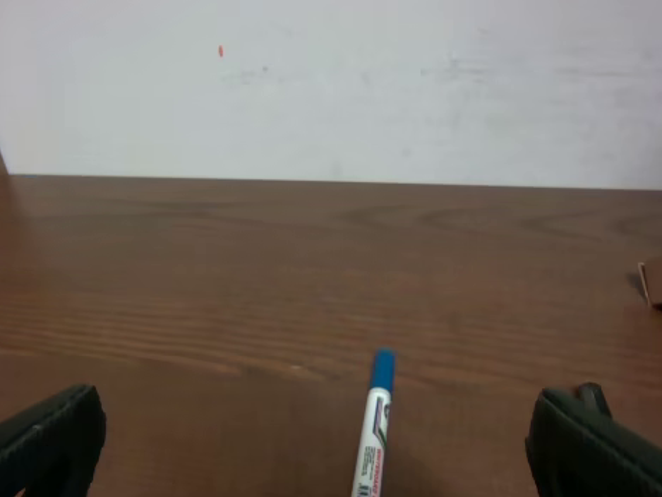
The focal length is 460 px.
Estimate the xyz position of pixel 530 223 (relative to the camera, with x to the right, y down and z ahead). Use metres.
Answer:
(0.223, -0.028, 0.525)

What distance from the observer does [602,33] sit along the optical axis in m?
0.516

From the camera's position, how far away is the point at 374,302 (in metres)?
0.406

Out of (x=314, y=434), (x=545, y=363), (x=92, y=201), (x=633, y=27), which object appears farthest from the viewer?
(x=92, y=201)

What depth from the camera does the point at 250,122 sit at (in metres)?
0.615

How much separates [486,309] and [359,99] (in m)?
0.320

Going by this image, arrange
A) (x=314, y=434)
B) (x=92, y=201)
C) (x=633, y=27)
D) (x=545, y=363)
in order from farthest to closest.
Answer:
1. (x=92, y=201)
2. (x=633, y=27)
3. (x=545, y=363)
4. (x=314, y=434)

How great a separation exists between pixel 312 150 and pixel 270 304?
0.942ft

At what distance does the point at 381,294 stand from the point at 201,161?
373mm

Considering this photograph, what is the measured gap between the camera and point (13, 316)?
0.394 m

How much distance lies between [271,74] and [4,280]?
0.383m

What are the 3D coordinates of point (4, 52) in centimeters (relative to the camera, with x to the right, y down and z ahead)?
(-44.7, -26.8, 60.3)

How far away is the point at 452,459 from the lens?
272mm

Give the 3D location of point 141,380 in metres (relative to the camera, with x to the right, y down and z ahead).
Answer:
(-0.139, 0.097, 0.329)

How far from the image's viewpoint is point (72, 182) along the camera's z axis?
2.194 ft

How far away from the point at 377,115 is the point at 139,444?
1.518 ft

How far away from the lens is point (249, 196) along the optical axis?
2.003ft

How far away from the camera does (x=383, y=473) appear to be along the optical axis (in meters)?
0.265

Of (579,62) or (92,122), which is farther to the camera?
(92,122)

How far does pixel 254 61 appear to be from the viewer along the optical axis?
57.3 centimetres

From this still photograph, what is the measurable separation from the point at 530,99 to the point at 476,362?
0.366 metres

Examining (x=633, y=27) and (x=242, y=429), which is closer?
(x=242, y=429)

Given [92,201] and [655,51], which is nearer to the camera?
[655,51]
